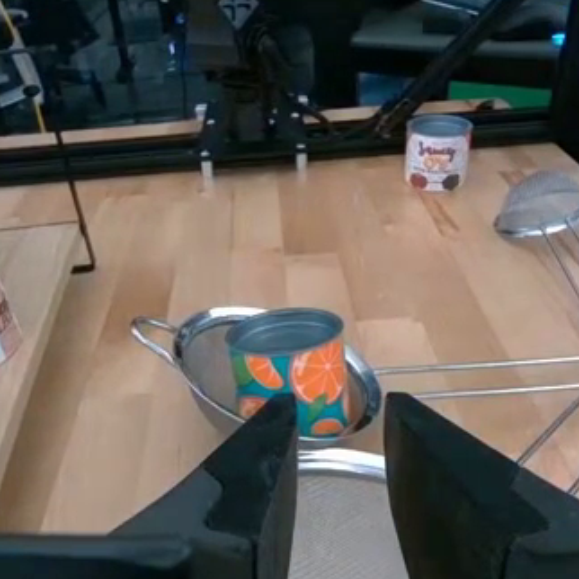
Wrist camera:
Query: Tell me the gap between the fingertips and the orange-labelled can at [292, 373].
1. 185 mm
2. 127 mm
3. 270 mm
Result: 1
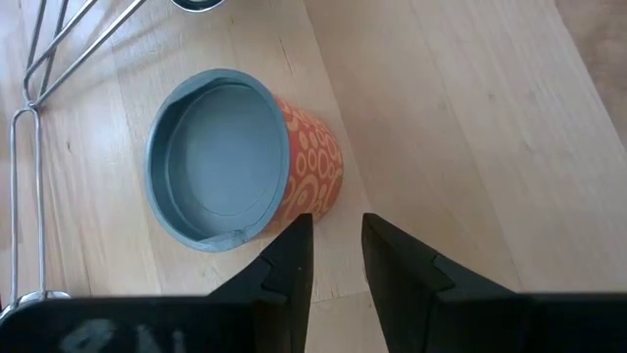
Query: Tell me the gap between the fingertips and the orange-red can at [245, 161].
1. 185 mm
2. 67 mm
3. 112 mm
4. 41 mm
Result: 4
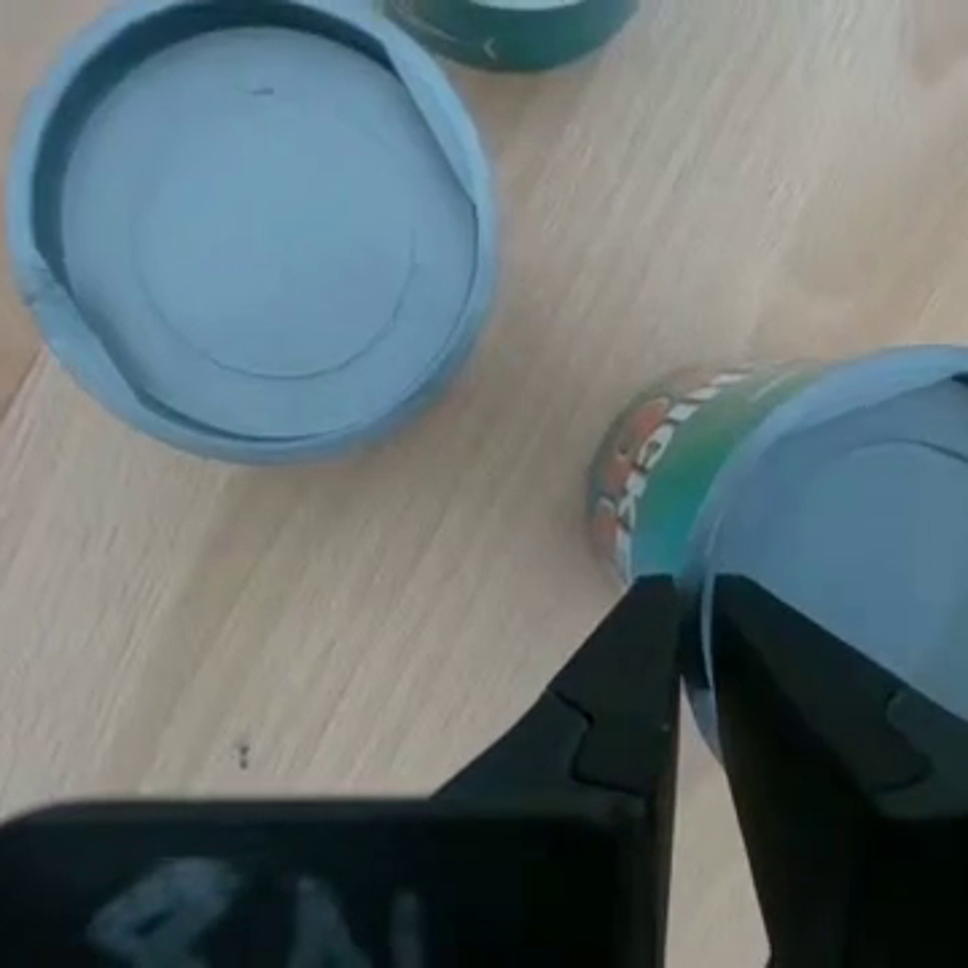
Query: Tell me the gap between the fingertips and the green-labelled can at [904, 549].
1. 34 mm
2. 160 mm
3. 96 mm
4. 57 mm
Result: 1
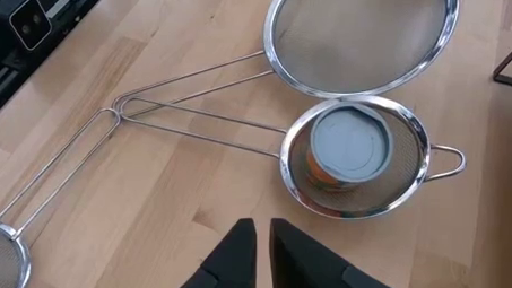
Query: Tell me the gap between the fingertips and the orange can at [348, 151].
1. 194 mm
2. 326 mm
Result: 1
